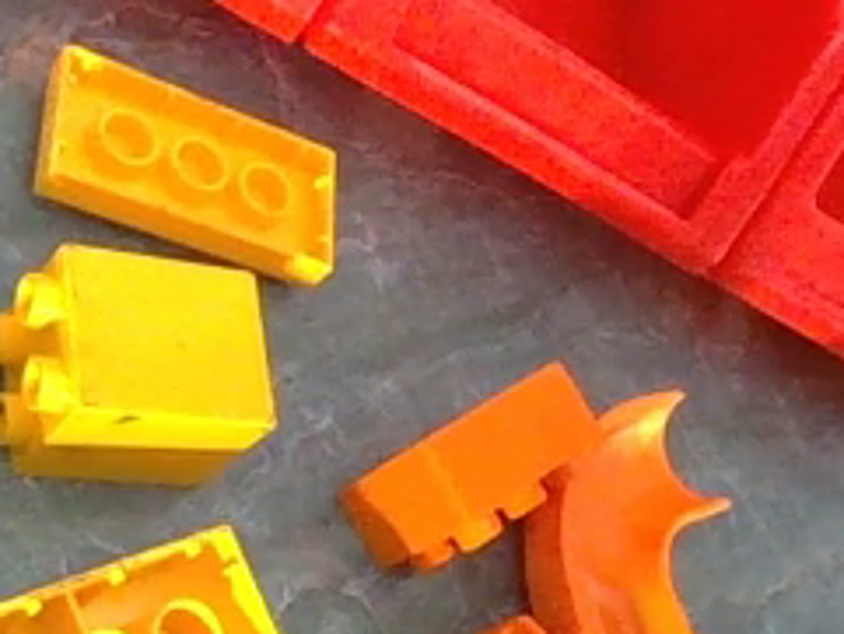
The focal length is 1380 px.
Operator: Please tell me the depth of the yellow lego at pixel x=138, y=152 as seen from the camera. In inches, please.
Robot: I'd estimate 11.1 inches.
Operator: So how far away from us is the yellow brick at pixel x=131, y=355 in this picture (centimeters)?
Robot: I'd estimate 23.8 centimeters.
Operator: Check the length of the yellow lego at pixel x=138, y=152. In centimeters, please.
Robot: It measures roughly 6.5 centimeters.
